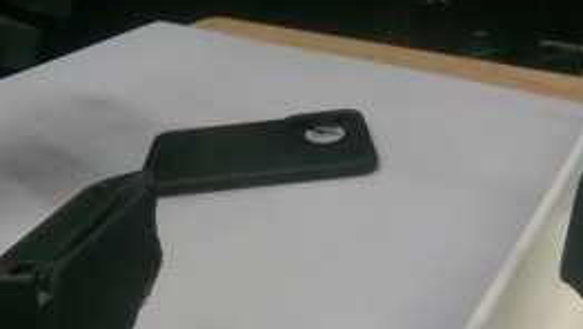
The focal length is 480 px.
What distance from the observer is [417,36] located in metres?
1.700

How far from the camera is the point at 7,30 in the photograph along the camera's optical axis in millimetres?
257

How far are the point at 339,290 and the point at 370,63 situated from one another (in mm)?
291

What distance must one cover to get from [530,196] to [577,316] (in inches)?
3.61

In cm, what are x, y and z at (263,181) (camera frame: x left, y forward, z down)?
(1.8, 32.3, 1.1)

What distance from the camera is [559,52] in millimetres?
1738

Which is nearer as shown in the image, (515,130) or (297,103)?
(515,130)

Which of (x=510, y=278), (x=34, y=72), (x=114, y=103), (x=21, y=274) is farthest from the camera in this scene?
(x=34, y=72)

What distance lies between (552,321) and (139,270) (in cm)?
19.7

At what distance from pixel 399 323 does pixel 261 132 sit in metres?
0.190

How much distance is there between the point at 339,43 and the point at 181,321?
0.432m

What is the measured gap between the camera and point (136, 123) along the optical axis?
42.3 centimetres

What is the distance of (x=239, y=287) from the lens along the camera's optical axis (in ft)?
0.826

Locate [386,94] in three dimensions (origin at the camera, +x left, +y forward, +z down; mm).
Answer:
(-83, 420, -61)

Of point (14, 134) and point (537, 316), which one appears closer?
point (537, 316)

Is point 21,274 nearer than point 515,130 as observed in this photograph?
Yes

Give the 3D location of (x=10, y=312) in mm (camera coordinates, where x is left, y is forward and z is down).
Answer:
(36, 62, 19)

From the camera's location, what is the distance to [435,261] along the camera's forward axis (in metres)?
0.252

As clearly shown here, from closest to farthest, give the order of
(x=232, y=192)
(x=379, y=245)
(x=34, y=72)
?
(x=379, y=245), (x=232, y=192), (x=34, y=72)

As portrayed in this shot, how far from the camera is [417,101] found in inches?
15.89

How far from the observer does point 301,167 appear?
322 millimetres

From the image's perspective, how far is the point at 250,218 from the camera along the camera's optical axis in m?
0.298

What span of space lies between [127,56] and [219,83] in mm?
153
